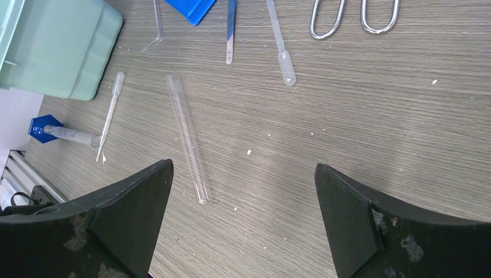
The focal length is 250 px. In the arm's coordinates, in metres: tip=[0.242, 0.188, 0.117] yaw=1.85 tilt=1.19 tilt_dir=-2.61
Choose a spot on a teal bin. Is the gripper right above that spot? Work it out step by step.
Teal bin: at (60, 46)
Going straight down, the gripper lands at: (301, 180)
Gap right in the picture ≈ -0.334 m
Gap up in the picture ≈ 0.207 m
Picture right, in the arm's axes = (cos(yaw), sin(yaw)) = (cos(1.85), sin(1.85)) = (-0.276, 0.961)
Picture up, in the arm's axes = (-sin(yaw), cos(yaw)) = (-0.961, -0.276)
Move = gap right × picture right + gap up × picture up = -0.334 × (-0.276, 0.961) + 0.207 × (-0.961, -0.276) = (-0.107, -0.378) m
New position = tip + move = (0.242, 0.188) + (-0.107, -0.378) = (0.135, -0.190) m
Distance to move = √((-0.107)² + (-0.378)²) = 0.393 m
Lined up (within 0.02 m)? 0.393 ≥ 0.02, so no
